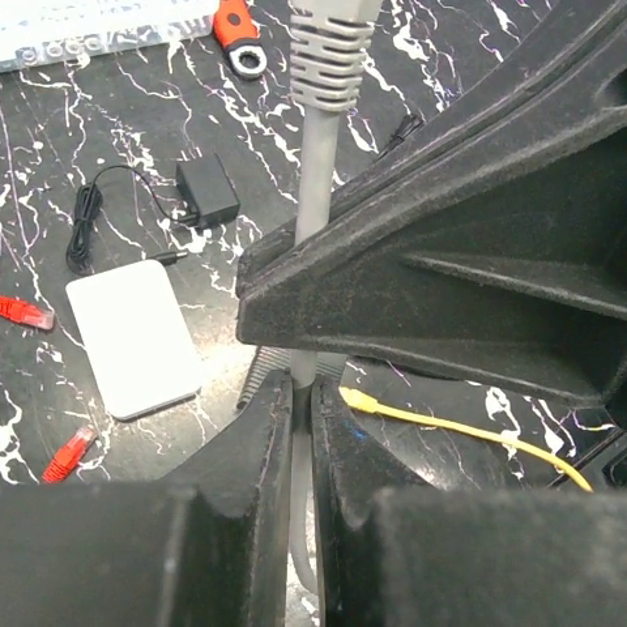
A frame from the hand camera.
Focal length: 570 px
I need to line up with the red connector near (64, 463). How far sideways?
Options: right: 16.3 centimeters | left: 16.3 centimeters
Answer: left: 16.3 centimeters
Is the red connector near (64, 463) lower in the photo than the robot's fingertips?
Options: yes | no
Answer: yes
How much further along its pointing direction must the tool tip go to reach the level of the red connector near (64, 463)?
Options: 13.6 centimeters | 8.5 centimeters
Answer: 8.5 centimeters
